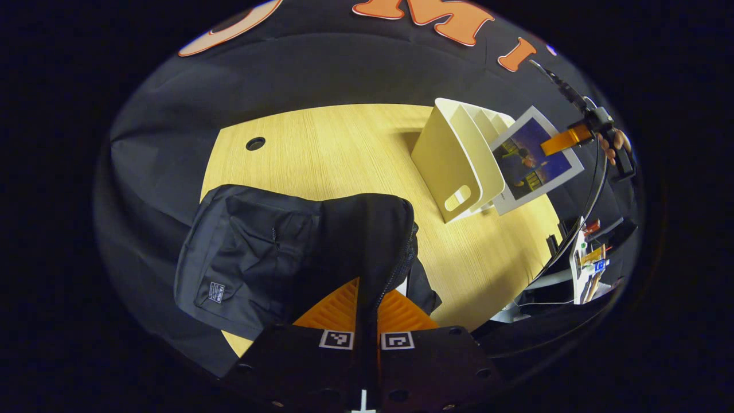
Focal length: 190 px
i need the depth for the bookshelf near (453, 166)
31.1 centimeters
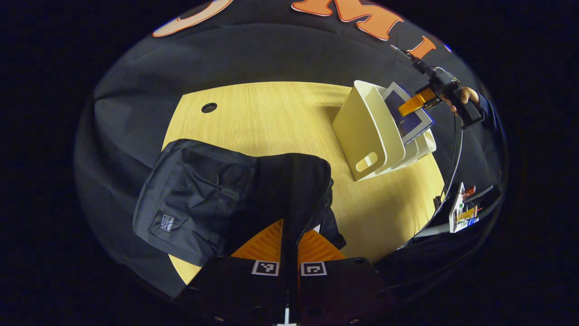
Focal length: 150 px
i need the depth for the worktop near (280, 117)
41.6 centimeters
